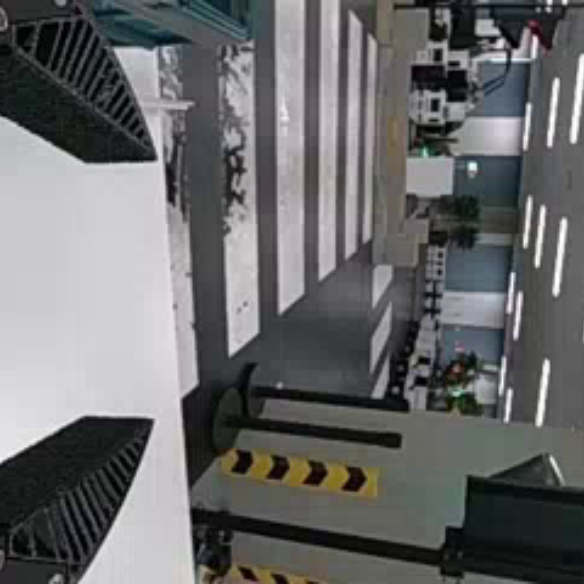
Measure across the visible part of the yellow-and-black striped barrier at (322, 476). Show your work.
Actual size ≈ 78.4 cm
Edges: (222, 462), (378, 484)
Size in pixels = √((378 − 222)² + (484 − 462)²) = 158 px
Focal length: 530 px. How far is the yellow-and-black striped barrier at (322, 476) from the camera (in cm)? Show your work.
Distance = focal length × actual size / size in pixels = 530 × 78.4 / 158 = 263.0 cm
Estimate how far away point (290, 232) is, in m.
3.460
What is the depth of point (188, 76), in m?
2.070
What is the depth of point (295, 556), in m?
2.639
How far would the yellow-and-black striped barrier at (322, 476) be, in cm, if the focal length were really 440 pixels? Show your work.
Distance = focal length × actual size / size in pixels = 440 × 78.4 / 158 = 218.3 cm
